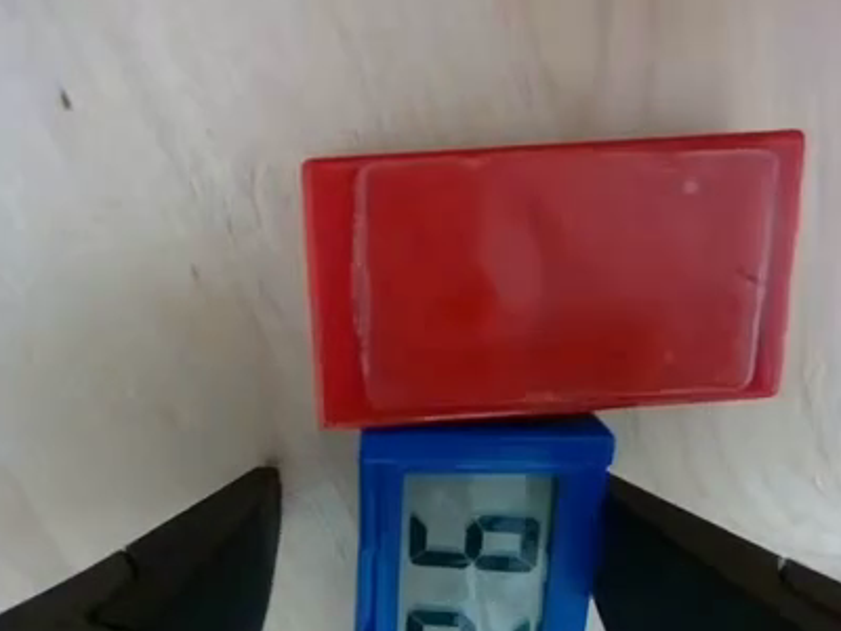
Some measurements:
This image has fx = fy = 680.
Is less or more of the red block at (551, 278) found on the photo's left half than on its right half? less
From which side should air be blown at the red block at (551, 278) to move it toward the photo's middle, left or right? right
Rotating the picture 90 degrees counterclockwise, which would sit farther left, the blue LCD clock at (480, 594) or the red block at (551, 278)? the red block
